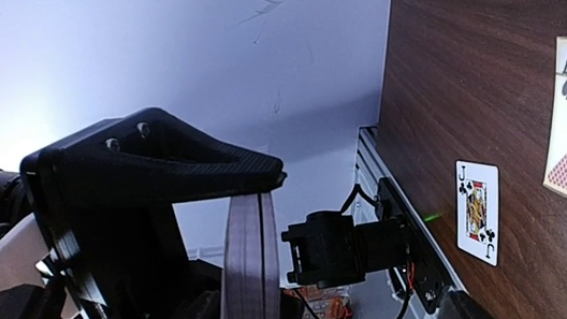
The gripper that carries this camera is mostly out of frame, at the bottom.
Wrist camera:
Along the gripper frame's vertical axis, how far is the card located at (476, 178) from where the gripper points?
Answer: down 8.3 cm
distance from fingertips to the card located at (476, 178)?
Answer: 24.9 cm
